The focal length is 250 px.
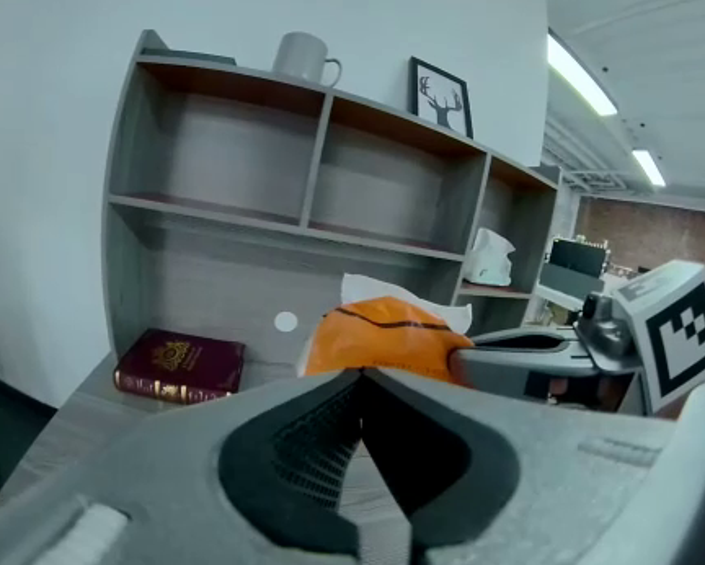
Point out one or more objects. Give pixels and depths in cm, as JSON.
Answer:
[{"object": "pack", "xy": [377, 337], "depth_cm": 16.7}]

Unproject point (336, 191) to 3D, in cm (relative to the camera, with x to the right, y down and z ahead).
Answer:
(-3.3, -18.2, 47.3)

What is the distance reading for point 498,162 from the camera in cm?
41.2

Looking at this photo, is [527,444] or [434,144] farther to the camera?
[434,144]

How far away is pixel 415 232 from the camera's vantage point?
0.545 meters

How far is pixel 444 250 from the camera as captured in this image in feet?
1.525

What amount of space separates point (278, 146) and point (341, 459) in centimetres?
48.2

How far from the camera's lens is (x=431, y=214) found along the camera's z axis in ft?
1.770

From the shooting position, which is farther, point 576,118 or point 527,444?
point 576,118

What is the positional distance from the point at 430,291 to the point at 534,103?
2.181ft

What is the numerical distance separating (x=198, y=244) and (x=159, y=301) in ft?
0.519

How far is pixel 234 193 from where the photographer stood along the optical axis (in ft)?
1.400

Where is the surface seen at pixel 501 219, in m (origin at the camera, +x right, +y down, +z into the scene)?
(0.405, -0.163, 0.585)

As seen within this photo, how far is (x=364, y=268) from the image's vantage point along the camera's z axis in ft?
1.782

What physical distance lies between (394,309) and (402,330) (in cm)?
1.7

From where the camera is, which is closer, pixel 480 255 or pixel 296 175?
pixel 296 175

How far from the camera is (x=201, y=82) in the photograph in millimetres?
290

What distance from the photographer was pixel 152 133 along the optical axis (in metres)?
0.324
